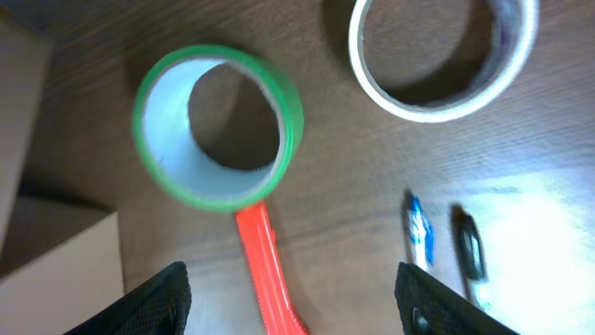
Q1. Of the left or right border of the picture, which does the white tape roll at <505, 55> sit away from?
A1. left

Q2. Suppose a half-photo thumbnail must include the white tape roll at <505, 55>. Which half, left or right, should it show?
A2. right

